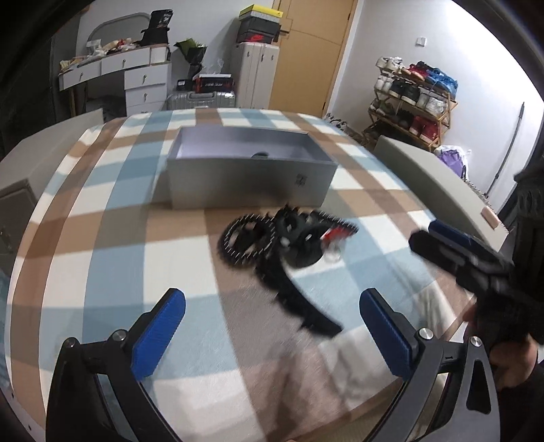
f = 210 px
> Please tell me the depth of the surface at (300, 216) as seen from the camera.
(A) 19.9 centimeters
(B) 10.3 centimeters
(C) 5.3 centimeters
A
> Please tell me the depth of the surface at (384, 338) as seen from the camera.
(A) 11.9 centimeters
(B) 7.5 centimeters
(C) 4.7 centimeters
B
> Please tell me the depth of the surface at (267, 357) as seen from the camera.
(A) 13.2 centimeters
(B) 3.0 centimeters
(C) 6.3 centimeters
A
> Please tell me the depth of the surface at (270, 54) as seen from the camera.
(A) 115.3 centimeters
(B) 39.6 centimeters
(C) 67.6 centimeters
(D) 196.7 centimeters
A
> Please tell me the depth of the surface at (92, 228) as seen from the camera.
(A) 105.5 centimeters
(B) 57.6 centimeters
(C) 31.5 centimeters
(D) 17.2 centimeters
D
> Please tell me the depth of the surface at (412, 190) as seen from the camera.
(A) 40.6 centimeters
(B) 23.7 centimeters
A
